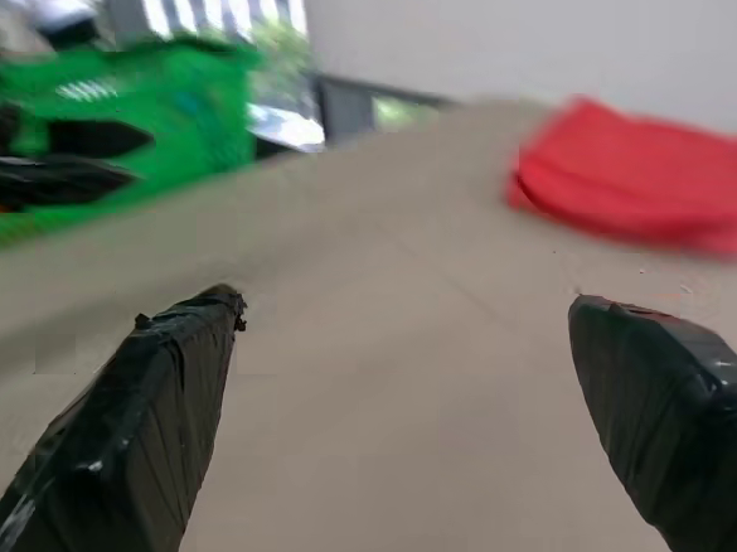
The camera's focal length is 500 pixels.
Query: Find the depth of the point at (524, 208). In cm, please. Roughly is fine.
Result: 49 cm.
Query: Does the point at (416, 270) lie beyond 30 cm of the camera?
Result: Yes.
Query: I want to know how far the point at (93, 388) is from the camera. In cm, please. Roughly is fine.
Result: 6 cm.
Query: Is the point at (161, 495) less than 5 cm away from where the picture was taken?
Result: No.
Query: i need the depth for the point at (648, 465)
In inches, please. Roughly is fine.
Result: 3 in.
